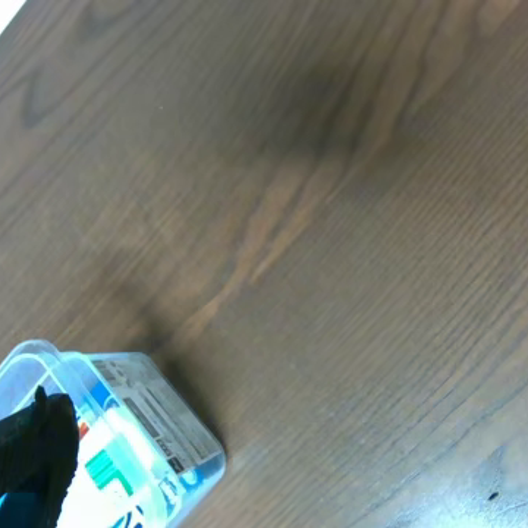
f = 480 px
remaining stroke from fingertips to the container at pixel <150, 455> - 12.9 cm
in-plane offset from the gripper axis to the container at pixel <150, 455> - left: 9.3 cm / down: 14.3 cm
